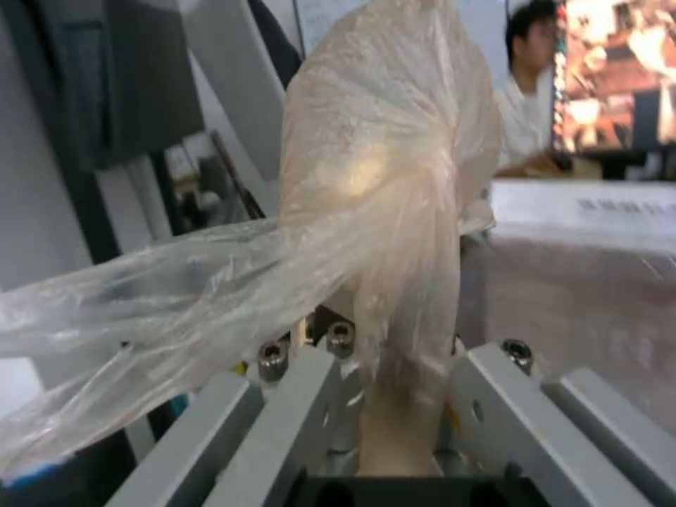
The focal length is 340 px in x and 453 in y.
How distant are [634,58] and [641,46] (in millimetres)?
23

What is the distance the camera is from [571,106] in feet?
3.12

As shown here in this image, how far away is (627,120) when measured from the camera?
873 millimetres

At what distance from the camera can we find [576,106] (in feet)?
3.09

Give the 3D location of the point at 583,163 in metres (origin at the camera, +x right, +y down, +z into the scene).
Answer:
(0.688, -0.192, 0.945)

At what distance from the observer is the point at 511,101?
159.7cm

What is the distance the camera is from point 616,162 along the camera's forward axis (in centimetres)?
89.6

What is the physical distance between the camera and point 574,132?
0.95 metres

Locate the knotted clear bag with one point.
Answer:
(379,211)

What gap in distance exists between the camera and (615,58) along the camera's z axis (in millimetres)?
883

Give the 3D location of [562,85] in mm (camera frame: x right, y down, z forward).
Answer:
(637, -360, 958)

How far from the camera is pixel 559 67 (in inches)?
37.70

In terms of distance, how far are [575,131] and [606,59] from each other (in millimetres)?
146
